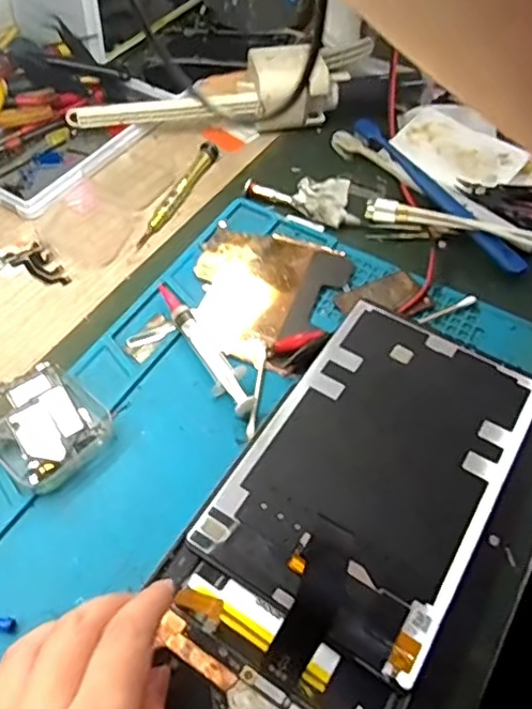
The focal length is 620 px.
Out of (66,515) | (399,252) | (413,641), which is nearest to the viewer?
(413,641)

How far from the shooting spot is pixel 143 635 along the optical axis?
22.9 centimetres

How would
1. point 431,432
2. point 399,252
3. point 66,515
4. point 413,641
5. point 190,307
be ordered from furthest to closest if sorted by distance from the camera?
point 399,252, point 190,307, point 431,432, point 66,515, point 413,641

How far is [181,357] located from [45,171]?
0.230 meters

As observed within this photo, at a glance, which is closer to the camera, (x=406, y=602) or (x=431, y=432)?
(x=406, y=602)

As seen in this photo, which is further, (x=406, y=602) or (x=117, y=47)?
(x=117, y=47)

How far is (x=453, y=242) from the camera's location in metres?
0.479

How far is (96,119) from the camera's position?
0.521m

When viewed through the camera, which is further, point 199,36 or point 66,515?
point 199,36

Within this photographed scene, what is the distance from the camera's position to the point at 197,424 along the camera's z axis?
0.370 metres

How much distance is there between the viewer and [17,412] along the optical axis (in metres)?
0.340

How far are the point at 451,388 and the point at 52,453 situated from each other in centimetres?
23.6

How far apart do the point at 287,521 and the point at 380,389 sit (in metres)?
0.102

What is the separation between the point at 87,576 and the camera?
1.017 ft

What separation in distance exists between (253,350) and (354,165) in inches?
8.74

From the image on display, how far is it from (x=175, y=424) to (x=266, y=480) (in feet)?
0.224

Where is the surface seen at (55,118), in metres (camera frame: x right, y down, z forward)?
(-0.185, -0.207, 0.527)

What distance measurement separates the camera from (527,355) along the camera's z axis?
415 mm

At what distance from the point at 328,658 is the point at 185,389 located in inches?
6.71

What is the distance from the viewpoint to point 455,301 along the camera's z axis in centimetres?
44.4

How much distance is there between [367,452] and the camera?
0.356m

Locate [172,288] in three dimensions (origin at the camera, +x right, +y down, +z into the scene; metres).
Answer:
(-0.066, -0.046, 0.428)

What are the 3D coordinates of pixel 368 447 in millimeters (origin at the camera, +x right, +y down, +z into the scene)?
(57, 53, 358)
